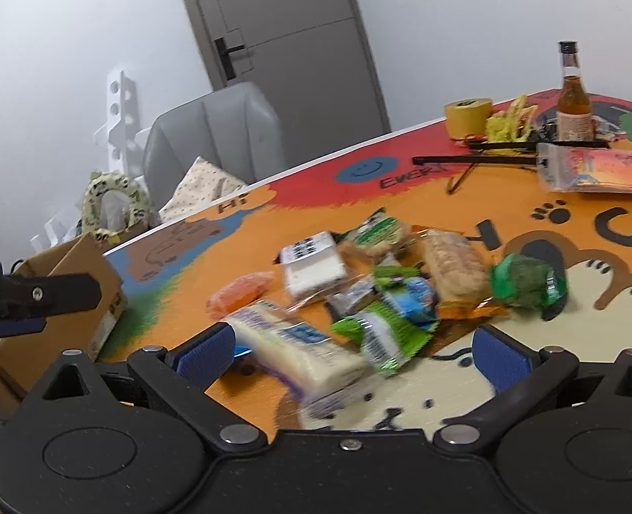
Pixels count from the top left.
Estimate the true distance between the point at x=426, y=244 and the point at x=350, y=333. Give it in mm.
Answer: About 102 mm apart.
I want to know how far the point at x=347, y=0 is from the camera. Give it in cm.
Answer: It's 170.3 cm away.
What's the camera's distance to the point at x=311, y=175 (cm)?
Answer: Approximately 60.0 cm.
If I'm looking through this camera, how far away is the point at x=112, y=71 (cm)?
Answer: I'd estimate 162.6 cm.
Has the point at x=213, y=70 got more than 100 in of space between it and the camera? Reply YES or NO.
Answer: NO.
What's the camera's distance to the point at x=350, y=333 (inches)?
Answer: The camera is 9.8 in from the point at x=350, y=333.
